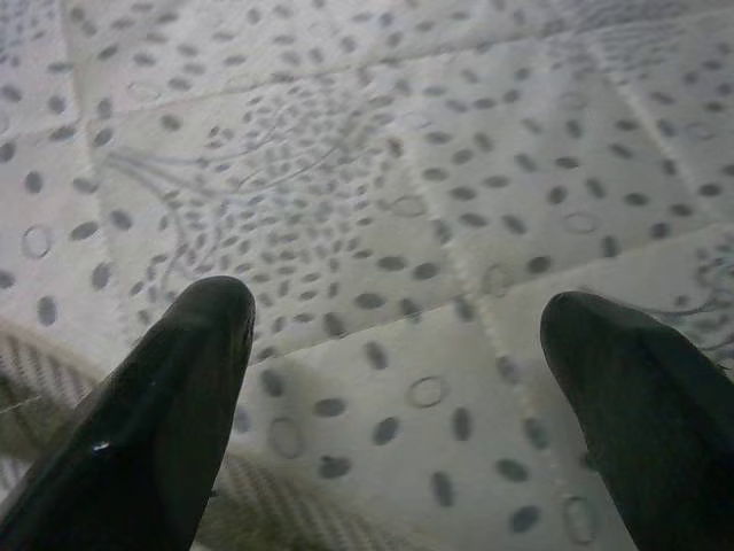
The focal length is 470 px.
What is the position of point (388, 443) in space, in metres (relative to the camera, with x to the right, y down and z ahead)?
(0.004, 0.043, 0.119)

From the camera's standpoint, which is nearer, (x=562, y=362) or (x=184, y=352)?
(x=184, y=352)

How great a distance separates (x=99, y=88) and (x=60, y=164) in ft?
0.11

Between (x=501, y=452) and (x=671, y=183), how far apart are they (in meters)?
0.11

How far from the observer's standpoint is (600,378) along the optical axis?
81 mm

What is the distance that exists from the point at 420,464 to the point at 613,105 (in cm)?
14.9

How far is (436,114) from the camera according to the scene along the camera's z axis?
169 mm

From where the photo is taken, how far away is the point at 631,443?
7.3 cm

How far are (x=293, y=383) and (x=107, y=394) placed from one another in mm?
66

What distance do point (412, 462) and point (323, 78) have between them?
0.447ft

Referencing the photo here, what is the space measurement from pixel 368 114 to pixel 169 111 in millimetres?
71

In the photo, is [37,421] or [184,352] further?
[37,421]

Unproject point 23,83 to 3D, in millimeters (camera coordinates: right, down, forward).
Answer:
(-125, -69, 167)

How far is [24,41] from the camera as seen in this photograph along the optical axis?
17.6 centimetres

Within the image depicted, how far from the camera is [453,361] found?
0.13 m

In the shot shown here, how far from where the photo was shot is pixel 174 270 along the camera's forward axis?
0.14m

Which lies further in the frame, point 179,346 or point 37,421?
point 37,421

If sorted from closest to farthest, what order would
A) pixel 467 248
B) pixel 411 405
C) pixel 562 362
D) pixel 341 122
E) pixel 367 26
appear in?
pixel 562 362 → pixel 411 405 → pixel 467 248 → pixel 341 122 → pixel 367 26

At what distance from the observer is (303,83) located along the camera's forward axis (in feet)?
0.57

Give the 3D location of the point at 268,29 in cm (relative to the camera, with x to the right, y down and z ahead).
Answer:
(-4.1, -9.7, 18.4)

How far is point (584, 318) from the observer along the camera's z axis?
3.45 inches

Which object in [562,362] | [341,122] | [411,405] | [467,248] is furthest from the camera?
[341,122]

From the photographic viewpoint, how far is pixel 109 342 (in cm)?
12.8
